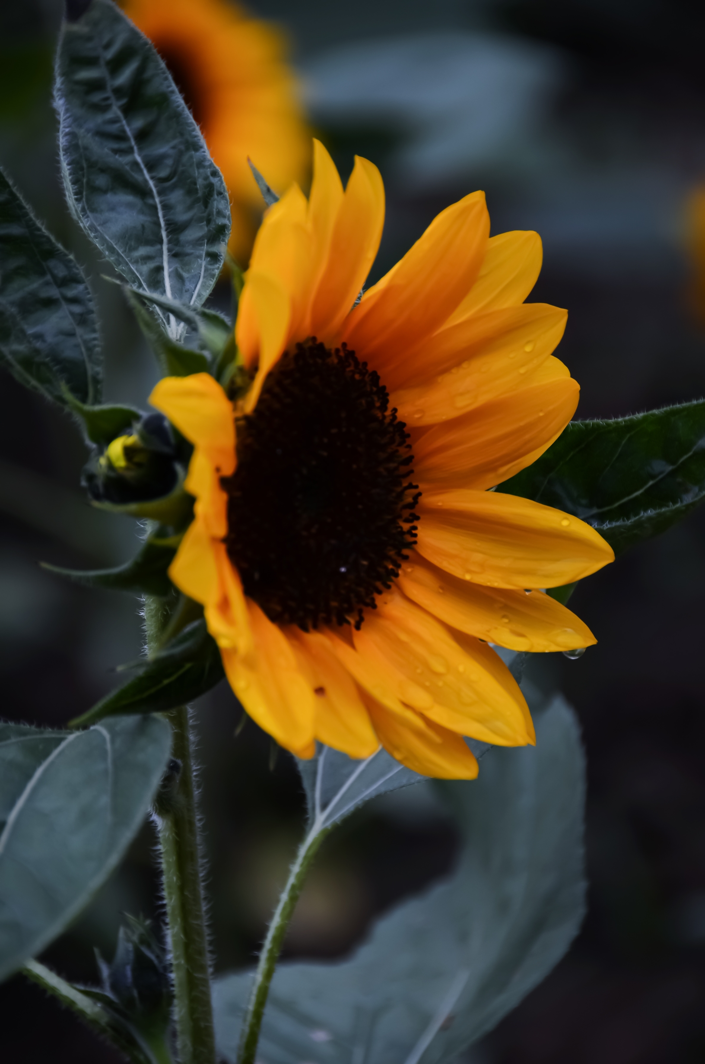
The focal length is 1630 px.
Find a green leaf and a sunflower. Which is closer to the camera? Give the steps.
Green leaf: pixel (166, 678), depth ~ 30.6 cm
Sunflower: pixel (380, 483), depth ~ 36.4 cm
Depths: 30.6 < 36.4
Closer to the camera: green leaf
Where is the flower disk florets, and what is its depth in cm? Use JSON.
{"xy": [321, 491], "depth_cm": 36.1}
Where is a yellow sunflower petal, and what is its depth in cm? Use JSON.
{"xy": [506, 540], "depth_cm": 34.8}
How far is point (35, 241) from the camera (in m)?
0.33
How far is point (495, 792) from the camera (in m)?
0.47
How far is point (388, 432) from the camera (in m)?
0.36
